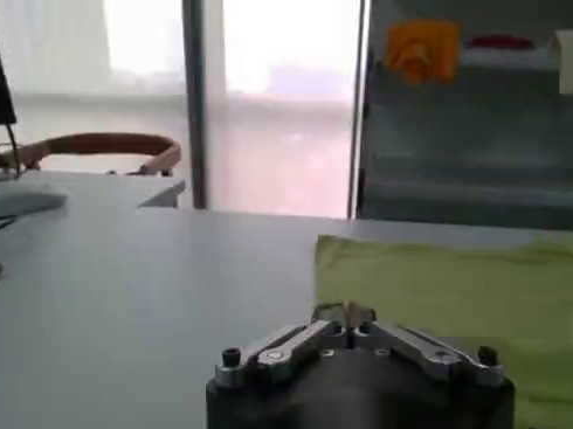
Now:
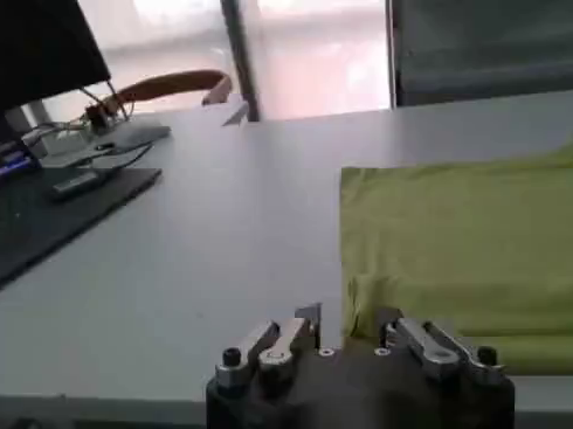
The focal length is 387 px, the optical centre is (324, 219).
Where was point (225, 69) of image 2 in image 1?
[178, 139]
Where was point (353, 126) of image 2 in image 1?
[308, 237]
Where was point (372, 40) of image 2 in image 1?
[337, 137]
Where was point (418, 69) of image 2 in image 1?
[382, 173]
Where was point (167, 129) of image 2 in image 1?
[63, 197]
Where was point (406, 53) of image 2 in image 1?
[370, 155]
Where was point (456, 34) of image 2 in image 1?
[421, 146]
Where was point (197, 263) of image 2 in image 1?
out of view
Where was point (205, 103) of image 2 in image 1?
[141, 170]
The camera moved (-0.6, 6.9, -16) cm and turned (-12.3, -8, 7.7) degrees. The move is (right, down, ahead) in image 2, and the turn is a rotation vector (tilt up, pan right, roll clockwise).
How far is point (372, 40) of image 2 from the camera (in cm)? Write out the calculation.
Same point in image 1: (337, 137)
Lens distortion: small
Without the rotation = (337, 137) rotated by (12.3, 8, -7.7) degrees = (377, 38)
Shift in x = 377 - 372 = 5 px, too small to triangulate
Estimated depth ~ 163.5 cm
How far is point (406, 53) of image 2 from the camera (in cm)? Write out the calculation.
Same point in image 1: (370, 155)
Lens distortion: small
Without the rotation = (370, 155) rotated by (12.3, 8, -7.7) degrees = (415, 52)
Shift in x = 415 - 406 = 9 px, too small to triangulate
Estimated depth ~ 146.2 cm
